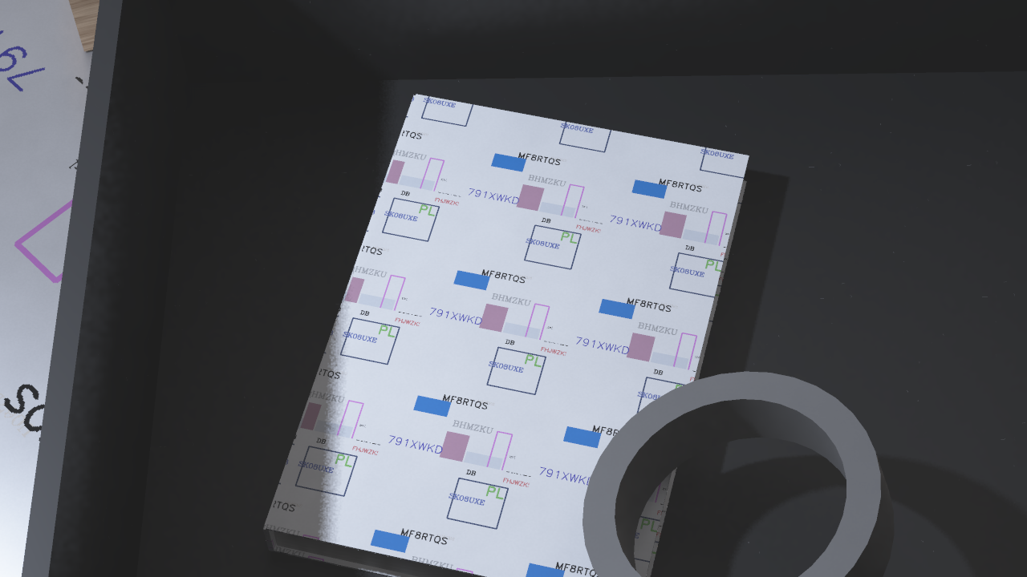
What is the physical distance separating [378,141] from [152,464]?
0.521 feet

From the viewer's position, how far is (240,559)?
0.784m

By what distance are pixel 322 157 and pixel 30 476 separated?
6.57 inches

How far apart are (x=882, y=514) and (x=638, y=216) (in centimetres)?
16.8

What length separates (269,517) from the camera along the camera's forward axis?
0.774 meters

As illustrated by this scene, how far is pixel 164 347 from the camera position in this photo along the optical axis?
0.831m

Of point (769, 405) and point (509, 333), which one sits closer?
point (769, 405)

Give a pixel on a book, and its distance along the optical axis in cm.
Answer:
[504,343], 80.7 cm

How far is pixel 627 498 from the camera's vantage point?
75.3cm

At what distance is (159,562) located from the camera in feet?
2.572

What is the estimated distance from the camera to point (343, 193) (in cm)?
86.5

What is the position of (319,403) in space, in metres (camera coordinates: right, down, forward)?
(-0.068, 0.040, 0.796)

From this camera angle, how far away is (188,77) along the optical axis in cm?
89.4

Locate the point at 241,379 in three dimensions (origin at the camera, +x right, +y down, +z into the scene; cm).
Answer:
(-9.8, 3.3, 82.3)

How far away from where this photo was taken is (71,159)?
2.893ft

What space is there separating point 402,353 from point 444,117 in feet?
0.343

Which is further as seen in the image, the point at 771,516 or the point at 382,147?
the point at 382,147

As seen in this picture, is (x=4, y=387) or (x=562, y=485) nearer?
(x=562, y=485)
